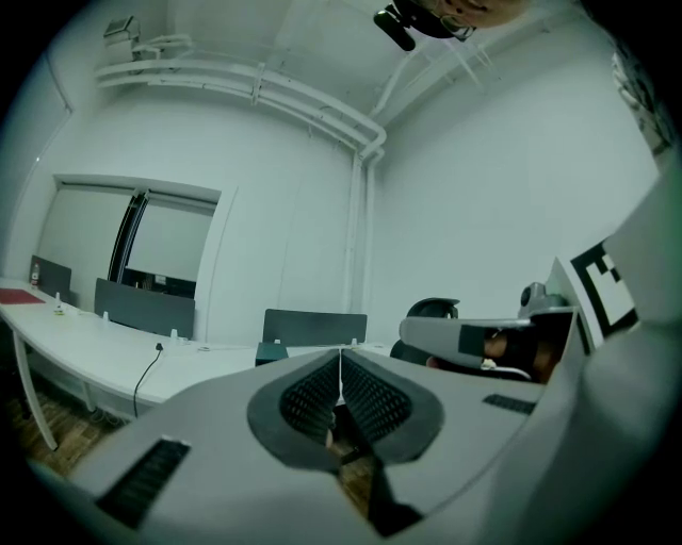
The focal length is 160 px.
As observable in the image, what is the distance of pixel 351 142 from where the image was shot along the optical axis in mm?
1500

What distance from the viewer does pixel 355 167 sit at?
1.556 meters

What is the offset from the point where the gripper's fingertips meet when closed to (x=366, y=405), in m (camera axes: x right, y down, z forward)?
(0.006, 0.023, -0.034)

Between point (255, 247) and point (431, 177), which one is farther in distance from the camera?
point (431, 177)

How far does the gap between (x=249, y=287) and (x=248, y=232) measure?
0.393 metres

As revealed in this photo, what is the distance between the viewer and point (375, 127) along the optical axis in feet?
4.136

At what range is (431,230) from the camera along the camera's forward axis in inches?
44.62

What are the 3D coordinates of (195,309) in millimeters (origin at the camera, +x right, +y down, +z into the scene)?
(-914, 232, 796)

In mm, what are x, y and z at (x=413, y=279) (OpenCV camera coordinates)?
(572, 55, 1197)

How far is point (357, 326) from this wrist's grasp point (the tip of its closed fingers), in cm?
122.7

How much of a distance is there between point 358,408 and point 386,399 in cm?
3.2

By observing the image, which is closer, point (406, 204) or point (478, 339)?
point (478, 339)

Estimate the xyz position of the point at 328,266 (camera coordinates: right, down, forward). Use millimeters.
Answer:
(-103, -49, 1337)

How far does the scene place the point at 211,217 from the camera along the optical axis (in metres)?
1.032

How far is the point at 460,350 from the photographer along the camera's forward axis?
9.2 cm

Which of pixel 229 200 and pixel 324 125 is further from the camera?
pixel 324 125

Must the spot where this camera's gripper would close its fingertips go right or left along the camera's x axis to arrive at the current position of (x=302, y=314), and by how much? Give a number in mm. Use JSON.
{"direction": "left", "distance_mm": 272}

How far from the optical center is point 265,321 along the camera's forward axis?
937mm

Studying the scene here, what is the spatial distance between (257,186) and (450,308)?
1.475 metres

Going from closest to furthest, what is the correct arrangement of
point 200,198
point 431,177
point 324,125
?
point 200,198
point 431,177
point 324,125

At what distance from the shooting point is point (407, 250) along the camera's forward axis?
128.9 cm

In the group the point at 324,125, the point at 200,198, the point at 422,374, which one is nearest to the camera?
the point at 422,374

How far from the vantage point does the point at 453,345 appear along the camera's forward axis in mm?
97

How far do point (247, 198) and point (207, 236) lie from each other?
40.7 centimetres

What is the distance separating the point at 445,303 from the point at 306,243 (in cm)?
103.9

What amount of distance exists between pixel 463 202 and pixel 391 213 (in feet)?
2.223

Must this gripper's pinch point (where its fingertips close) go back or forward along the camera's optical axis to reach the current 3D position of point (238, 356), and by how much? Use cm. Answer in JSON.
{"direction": "forward", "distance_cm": 60.4}
